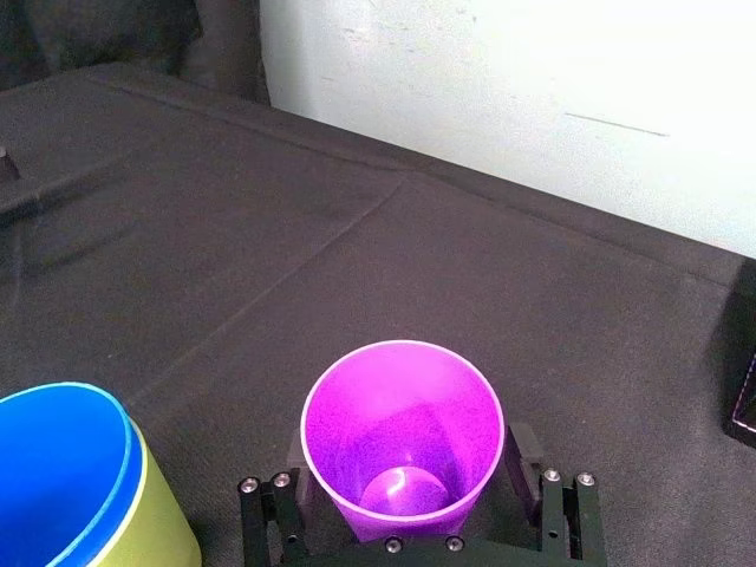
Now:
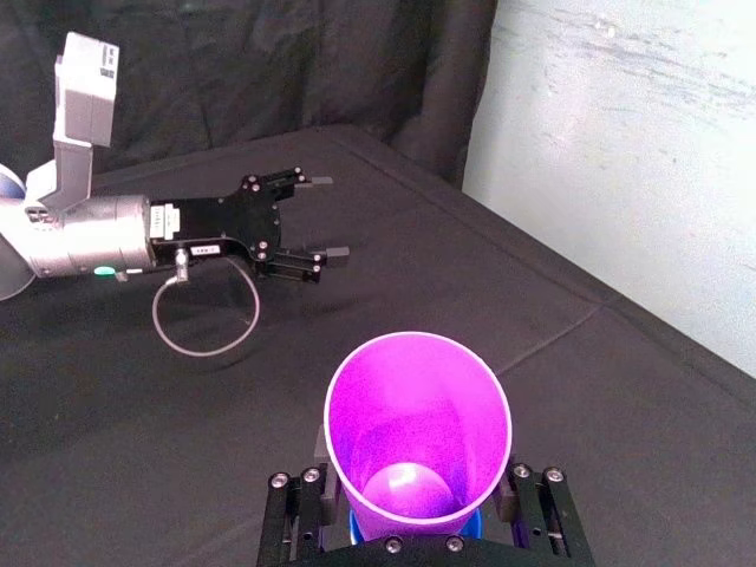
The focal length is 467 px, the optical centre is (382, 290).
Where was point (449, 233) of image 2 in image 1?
[232, 142]
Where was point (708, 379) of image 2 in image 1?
[534, 216]
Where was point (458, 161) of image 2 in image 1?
[260, 80]
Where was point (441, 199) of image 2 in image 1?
[224, 111]
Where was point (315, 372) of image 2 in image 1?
[37, 339]
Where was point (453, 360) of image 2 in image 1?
moved
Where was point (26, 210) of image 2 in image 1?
out of view
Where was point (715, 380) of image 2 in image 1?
[541, 215]
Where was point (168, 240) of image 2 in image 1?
out of view
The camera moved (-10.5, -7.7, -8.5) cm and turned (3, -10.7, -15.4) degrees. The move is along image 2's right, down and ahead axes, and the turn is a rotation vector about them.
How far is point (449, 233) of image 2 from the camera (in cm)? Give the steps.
In image 1: (232, 142)
Lens distortion: small
Corrected for the turn = (232, 142) rotated by (-3, 10.7, 15.4) degrees = (363, 151)
Disparity in x = 363 - 449 = -86 px
Pixels from centre = 363 - 382 = -19 px
Depth = (focal length * move right - pixels from centre * move ahead) / disparity = (467 * (-10.5) - (-19) * (-8.5)) / (-86) = (-4903.5 - 161.5) / (-86) = -5065 / (-86) = 58.9 cm
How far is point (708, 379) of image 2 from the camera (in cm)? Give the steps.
In image 1: (534, 216)
Lens distortion: small
Corrected for the turn = (534, 216) rotated by (-3, 10.7, 15.4) degrees = (649, 294)
Disparity in y = 294 - 379 = -85 px
Pixels from centre = 294 - 290 = 4 px
Depth = (focal length * move down - pixels from centre * move ahead) / disparity = (467 * (-7.7) - 4 * (-8.5)) / (-85) = (-3595.9 - (-34)) / (-85) = -3561.9 / (-85) = 41.9 cm
